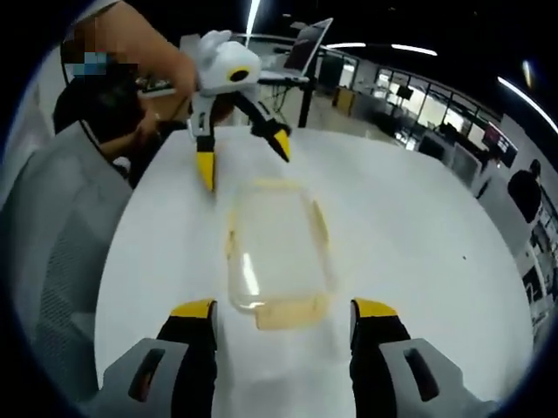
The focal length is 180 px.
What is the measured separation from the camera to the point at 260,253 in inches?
7.80

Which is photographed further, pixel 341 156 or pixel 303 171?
pixel 341 156

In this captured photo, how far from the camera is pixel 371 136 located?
126.59 inches

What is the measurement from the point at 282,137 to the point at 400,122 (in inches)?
192.62

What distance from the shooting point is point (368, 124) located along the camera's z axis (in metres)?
3.885

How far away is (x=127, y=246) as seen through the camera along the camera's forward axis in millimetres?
169

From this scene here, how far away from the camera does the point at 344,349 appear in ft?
0.432

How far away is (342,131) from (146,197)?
339.9cm

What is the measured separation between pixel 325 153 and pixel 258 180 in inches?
7.89

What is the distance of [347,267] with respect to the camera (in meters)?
0.200

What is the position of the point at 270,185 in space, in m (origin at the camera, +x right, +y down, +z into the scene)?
(-0.018, -0.046, 0.288)

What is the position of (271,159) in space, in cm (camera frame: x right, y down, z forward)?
(-2.1, -10.5, 34.6)

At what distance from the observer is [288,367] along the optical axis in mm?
117

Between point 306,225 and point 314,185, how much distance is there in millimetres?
94

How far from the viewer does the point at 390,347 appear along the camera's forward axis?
53mm

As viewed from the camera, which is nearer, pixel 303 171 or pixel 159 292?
pixel 159 292

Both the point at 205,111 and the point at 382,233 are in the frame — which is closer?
the point at 205,111
